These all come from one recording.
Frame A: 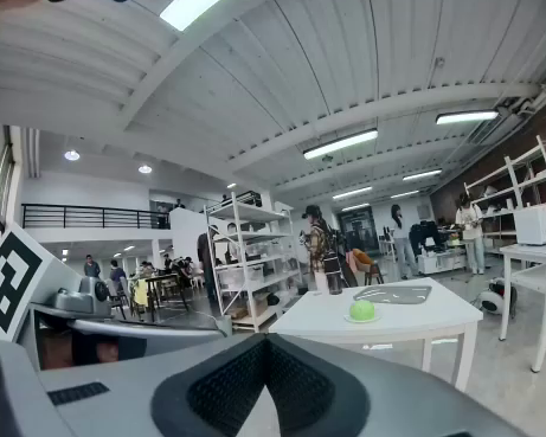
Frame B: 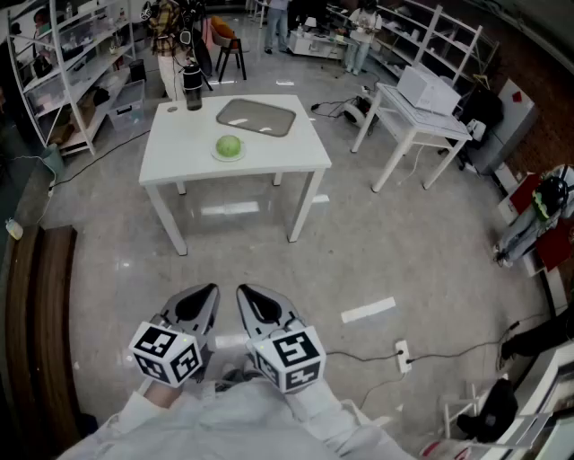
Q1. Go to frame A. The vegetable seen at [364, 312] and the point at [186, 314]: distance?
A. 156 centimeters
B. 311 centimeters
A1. B. 311 centimeters

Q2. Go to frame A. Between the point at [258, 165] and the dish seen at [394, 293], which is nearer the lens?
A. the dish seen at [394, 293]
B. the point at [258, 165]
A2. A. the dish seen at [394, 293]

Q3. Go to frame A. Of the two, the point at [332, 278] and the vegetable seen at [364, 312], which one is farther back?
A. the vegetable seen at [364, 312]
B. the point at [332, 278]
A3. B. the point at [332, 278]

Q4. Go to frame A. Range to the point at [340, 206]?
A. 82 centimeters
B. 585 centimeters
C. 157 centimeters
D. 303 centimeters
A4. B. 585 centimeters

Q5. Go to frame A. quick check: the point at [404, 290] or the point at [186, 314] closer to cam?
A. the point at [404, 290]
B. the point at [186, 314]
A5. A. the point at [404, 290]

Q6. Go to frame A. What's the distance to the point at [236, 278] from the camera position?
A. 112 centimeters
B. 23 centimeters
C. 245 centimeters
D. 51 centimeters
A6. C. 245 centimeters

